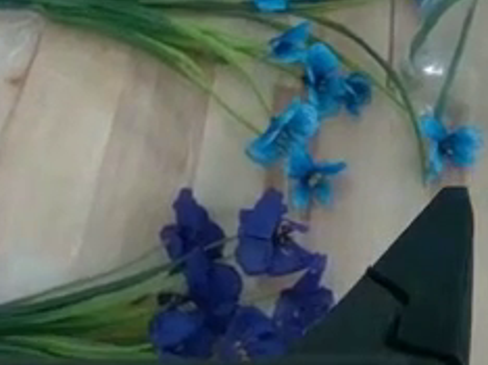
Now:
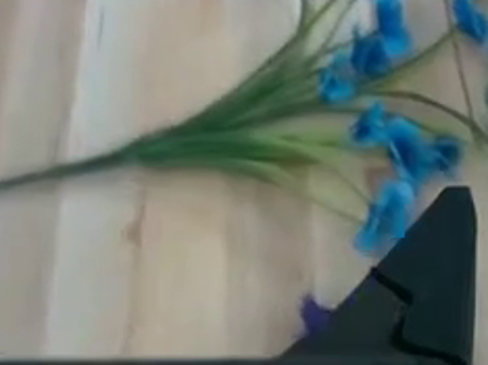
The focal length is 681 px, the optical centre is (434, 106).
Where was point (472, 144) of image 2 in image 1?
[384, 89]
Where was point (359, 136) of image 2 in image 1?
[278, 51]
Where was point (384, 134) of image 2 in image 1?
[303, 56]
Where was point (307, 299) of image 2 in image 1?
[184, 191]
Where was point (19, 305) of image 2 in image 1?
out of view
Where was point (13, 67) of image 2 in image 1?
out of view
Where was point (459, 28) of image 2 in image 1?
out of view
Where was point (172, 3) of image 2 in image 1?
out of view
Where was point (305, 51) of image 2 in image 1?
out of view
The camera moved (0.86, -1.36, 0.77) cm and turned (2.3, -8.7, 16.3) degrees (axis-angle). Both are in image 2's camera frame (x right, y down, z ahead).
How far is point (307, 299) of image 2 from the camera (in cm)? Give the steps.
Same point in image 1: (184, 191)
Lens distortion: small
Corrected for the turn = (184, 191) rotated by (-2.3, 8.7, -16.3) degrees = (329, 265)
Parallax in y = 265 - 299 = -34 px
Pixels from centre = 265 - 106 = 159 px
Depth = (focal length × move down - pixels from centre × move ahead) / parallax = (681 × (-1.36) - 159 × 0.77) / (-34) = (-926.16 - 122.43) / (-34) = -1048.59 / (-34) = 30.8 cm
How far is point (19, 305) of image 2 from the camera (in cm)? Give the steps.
Same point in image 1: out of view, so can't triangulate
Depth by eye ≈ 33.0 cm
